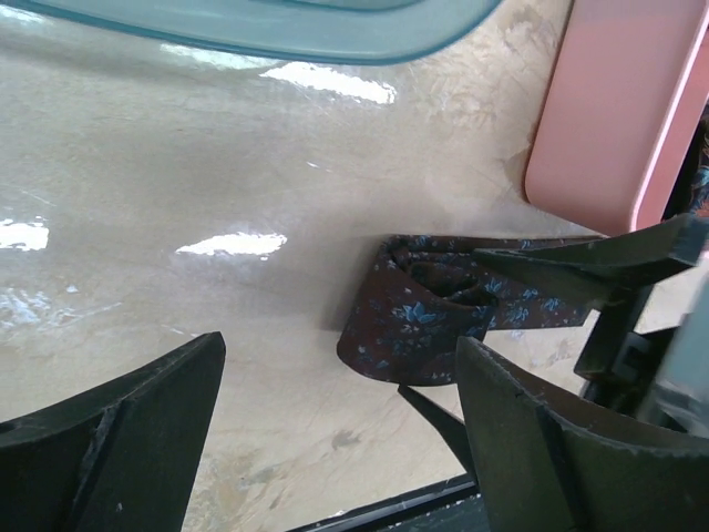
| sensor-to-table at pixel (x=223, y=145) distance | 0.192 meters |
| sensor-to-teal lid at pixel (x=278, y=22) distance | 0.114 meters |
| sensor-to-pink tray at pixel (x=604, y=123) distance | 0.233 meters |
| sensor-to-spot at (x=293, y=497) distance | 0.290 meters |
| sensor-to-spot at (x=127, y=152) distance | 0.175 meters |
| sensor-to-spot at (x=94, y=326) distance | 0.192 meters |
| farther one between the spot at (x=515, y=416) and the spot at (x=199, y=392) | the spot at (x=199, y=392) |
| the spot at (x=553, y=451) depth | 0.073 meters |
